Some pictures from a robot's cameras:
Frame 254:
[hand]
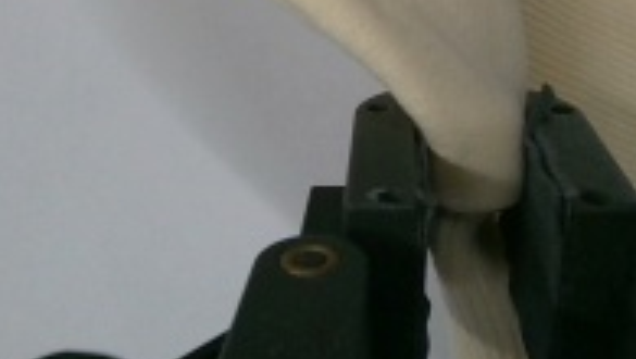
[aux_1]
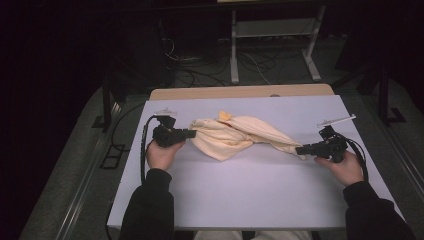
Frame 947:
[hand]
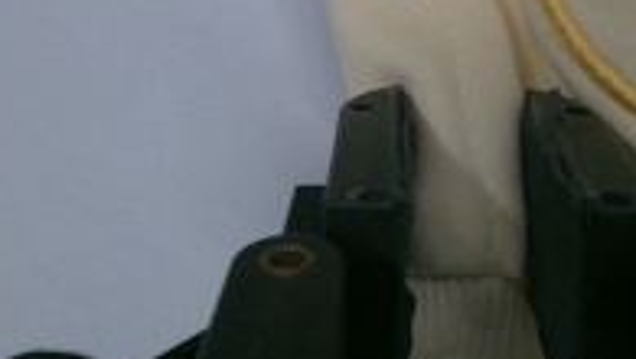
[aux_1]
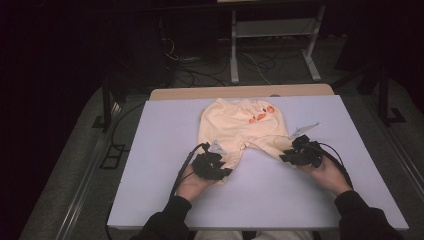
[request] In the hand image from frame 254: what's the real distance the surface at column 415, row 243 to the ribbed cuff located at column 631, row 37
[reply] The surface at column 415, row 243 and the ribbed cuff located at column 631, row 37 are 6 cm apart.
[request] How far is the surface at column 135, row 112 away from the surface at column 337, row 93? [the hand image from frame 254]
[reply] In the real scene, the surface at column 135, row 112 and the surface at column 337, row 93 are separated by 6 cm, point to point.
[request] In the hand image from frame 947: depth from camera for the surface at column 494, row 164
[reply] The estimated depth of the surface at column 494, row 164 from the camera is 9 cm.
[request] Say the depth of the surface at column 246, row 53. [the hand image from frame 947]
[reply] Measured from the camera, the surface at column 246, row 53 is 13 cm away.
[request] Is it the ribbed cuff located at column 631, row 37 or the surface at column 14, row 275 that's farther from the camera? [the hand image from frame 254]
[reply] Depth comparison of the ribbed cuff located at column 631, row 37 and the surface at column 14, row 275: the farther is the surface at column 14, row 275.
